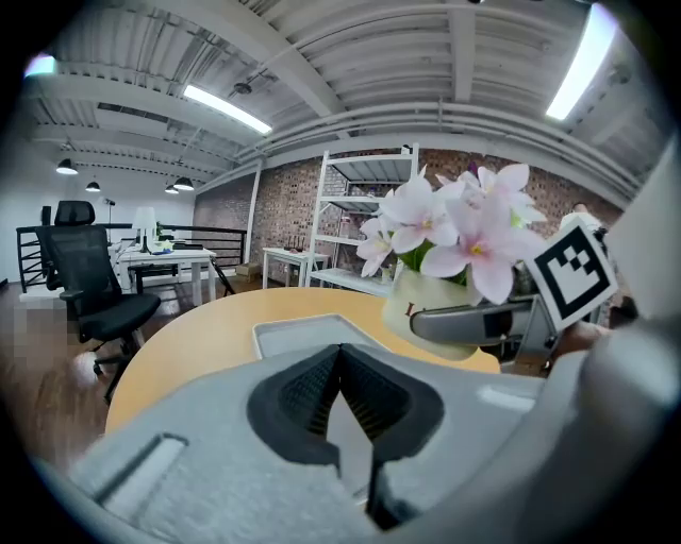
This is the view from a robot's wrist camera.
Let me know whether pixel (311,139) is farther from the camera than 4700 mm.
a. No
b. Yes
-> a.
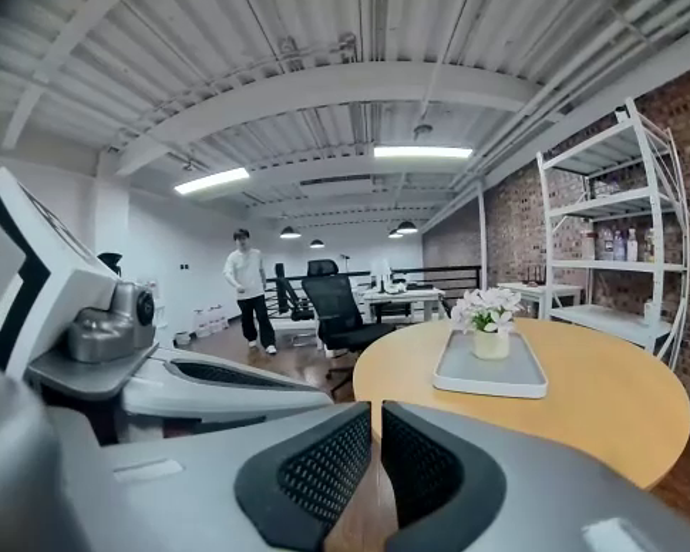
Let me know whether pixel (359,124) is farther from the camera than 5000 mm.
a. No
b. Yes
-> a.
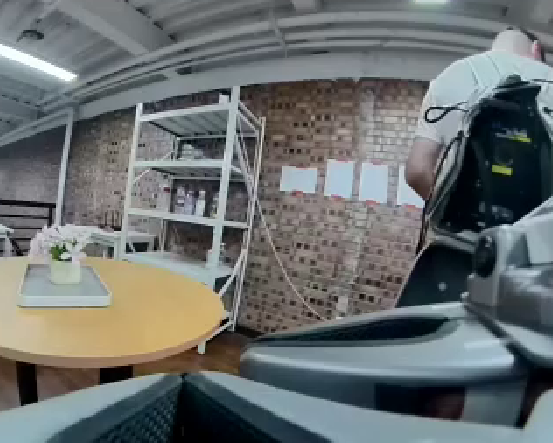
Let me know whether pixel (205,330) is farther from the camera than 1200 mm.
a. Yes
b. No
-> b.
